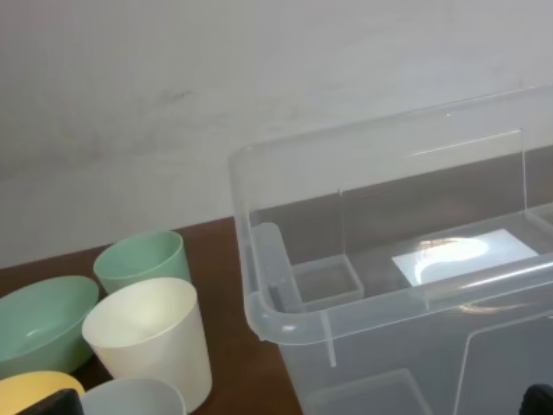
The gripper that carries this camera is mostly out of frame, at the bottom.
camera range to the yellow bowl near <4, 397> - 31.5 centimetres
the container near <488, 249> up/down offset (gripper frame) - 12.2 centimetres down
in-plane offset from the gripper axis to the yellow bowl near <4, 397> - 21.3 centimetres to the left and 15.8 centimetres down
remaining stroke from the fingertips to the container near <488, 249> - 33.0 centimetres
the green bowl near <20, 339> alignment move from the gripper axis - 27.8 centimetres to the left and 19.4 centimetres down
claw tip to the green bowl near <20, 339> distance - 44.0 centimetres
